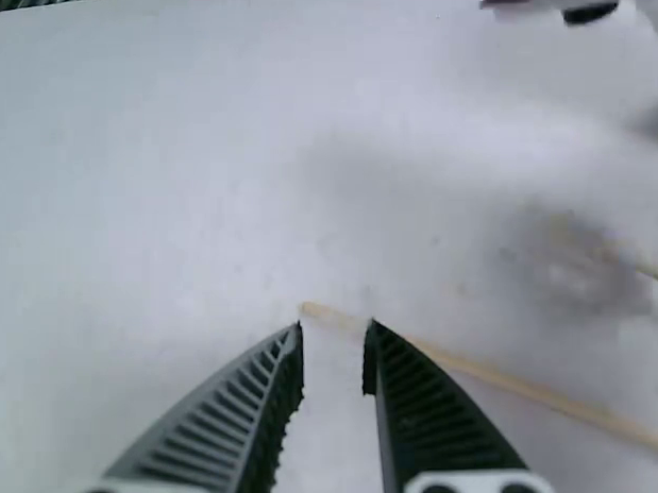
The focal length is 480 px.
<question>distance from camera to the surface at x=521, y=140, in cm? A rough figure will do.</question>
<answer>The distance from the camera to the surface at x=521, y=140 is 26 centimeters.</answer>
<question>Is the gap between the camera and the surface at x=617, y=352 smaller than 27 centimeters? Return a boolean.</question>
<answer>True</answer>
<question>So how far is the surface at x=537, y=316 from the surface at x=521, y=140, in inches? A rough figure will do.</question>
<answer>In the real scene, the surface at x=537, y=316 and the surface at x=521, y=140 are separated by 4 inches, point to point.</answer>
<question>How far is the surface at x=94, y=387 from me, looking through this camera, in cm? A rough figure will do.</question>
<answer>Seen from the camera, the surface at x=94, y=387 lies at a depth of 22 centimeters.</answer>
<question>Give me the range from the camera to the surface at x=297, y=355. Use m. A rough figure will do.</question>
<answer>Relative to the camera, the surface at x=297, y=355 sits at a depth of 0.12 meters.</answer>
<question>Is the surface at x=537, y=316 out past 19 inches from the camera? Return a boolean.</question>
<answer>False</answer>
